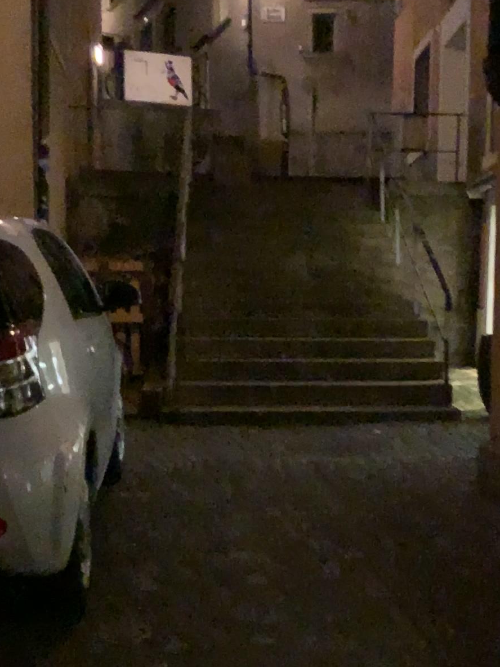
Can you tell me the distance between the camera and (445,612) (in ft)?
10.5

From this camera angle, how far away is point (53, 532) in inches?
114

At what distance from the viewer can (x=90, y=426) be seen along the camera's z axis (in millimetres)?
4711

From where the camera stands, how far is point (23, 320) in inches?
124

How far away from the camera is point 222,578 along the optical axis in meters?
3.57

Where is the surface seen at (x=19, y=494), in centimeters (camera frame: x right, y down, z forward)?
(-71, 50, 280)

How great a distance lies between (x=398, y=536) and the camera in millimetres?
4082

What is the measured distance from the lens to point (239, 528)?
425cm

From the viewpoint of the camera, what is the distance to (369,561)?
148 inches

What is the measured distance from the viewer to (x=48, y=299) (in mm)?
3305
